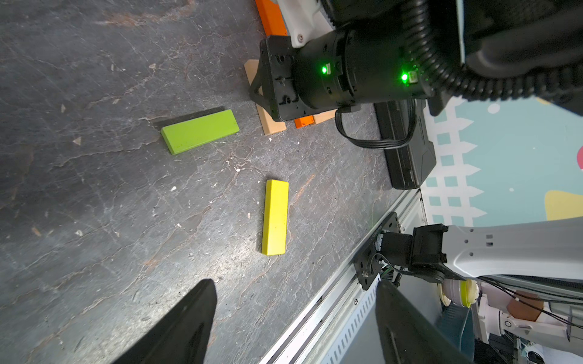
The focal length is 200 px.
How do I get my jaws over to the green block located at [187, 134]? Need all three directions. Answer in a sentence.
My fingers reach the green block located at [187, 134] once I move 10.5 cm left, 3.2 cm up and 13.5 cm forward.
right shift needed to reach the yellow block located at [278, 187]? Yes or no?
No.
Find the depth of the yellow block located at [278, 187]. Answer in a sentence.
The range from the camera to the yellow block located at [278, 187] is 26.8 cm.
